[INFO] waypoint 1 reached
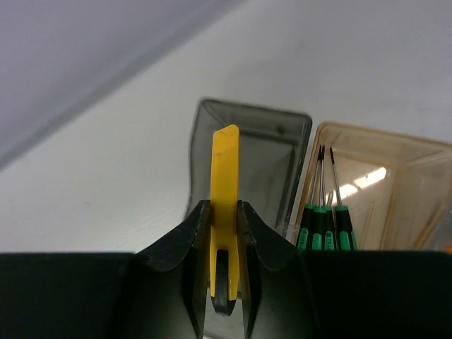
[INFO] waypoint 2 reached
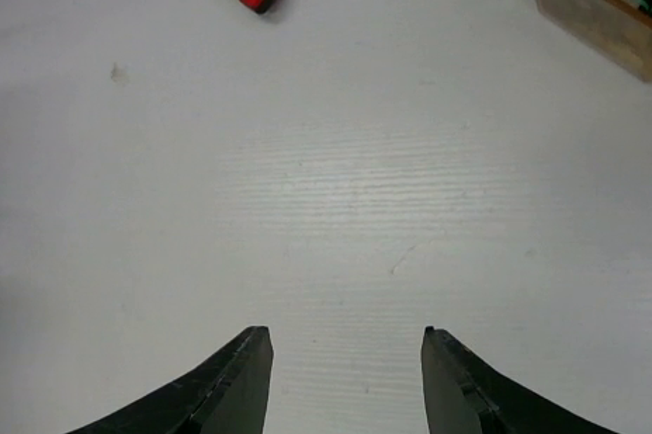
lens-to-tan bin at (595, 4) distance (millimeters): 235
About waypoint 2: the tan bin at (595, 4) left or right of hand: right
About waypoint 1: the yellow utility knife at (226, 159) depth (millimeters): 130
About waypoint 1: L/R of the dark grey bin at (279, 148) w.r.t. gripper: right
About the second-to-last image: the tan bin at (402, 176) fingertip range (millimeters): 161
